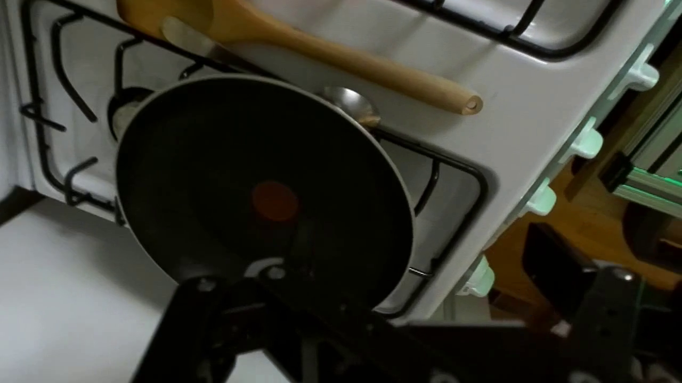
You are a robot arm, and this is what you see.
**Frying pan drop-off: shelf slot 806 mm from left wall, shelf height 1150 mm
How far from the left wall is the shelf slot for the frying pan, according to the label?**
806 mm

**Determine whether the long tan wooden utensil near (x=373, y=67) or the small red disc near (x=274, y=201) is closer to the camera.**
long tan wooden utensil

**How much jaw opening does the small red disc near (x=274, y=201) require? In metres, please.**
0.05

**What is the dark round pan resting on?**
The pan is resting on the white gas stove.

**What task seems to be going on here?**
The robot or hand-held gripper seems to be working with a pan on a stove.

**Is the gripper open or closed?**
It's hard to tell, as the gripper is too dark.

